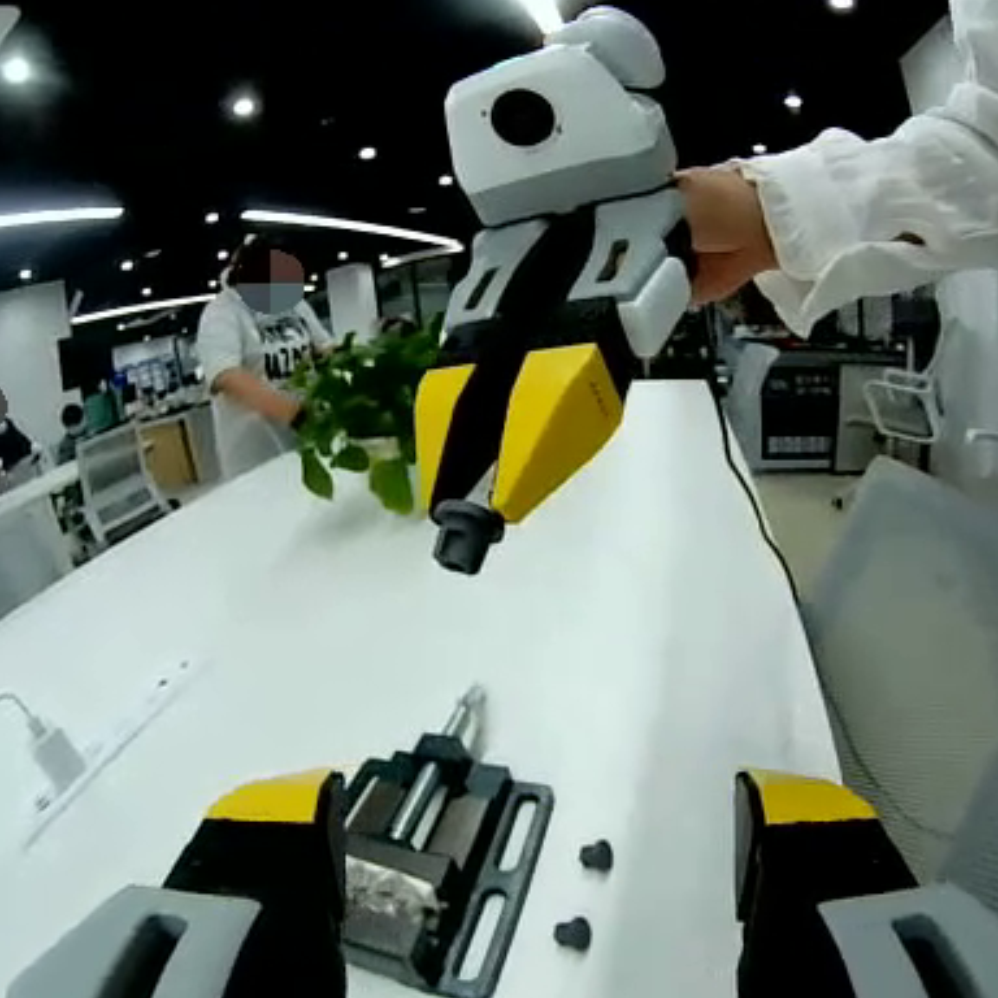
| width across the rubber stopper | 17mm |
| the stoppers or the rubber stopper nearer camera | the rubber stopper |
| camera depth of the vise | 265mm |
